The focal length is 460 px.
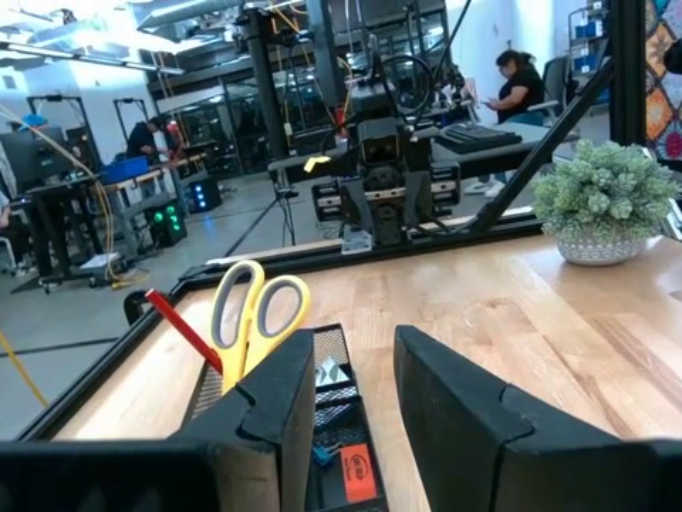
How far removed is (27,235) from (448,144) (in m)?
4.207

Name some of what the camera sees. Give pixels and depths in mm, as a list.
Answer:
- red pen (182, 327): 299 mm
- small red eraser (354, 465): 326 mm

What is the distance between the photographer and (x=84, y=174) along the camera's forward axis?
12.946 ft

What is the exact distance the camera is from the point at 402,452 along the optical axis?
34.1 cm

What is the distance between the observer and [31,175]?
12.087ft

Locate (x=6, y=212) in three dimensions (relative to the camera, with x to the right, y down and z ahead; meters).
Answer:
(-2.871, -0.374, 3.717)

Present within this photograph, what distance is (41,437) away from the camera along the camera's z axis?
42.5 centimetres

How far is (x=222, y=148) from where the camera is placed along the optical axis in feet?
17.256

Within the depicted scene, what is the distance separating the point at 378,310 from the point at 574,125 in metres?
0.419

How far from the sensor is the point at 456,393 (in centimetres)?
7.3

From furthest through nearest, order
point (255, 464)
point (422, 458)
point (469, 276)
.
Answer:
point (469, 276) → point (422, 458) → point (255, 464)

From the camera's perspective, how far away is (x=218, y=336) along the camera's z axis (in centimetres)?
32.9

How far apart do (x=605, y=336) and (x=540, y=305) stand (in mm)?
86

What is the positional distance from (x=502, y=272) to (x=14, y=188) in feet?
14.429

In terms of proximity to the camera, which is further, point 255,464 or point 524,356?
point 524,356

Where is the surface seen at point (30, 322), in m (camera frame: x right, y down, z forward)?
(-2.376, 0.505, 3.324)

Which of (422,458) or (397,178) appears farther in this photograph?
(397,178)

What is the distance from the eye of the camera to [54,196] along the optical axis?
150.49 inches
